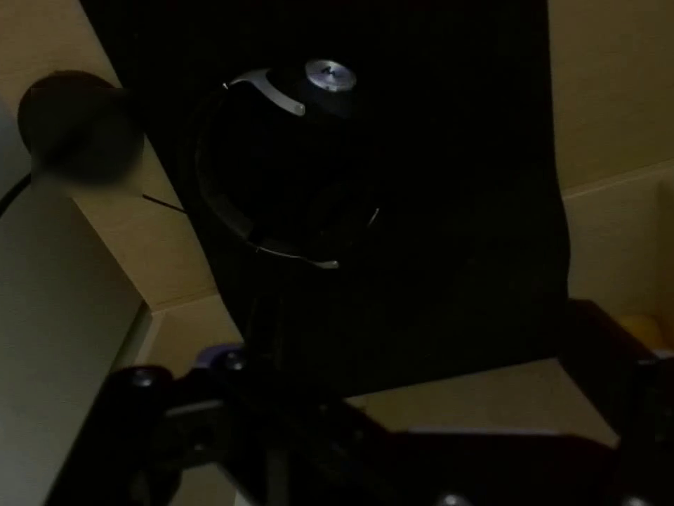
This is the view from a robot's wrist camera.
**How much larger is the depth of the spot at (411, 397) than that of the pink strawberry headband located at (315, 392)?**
I can't answer that: there isn't a pink strawberry headband in the photo.

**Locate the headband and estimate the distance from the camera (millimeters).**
(225, 210), 565 mm

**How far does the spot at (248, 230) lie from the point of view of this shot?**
about 590 mm

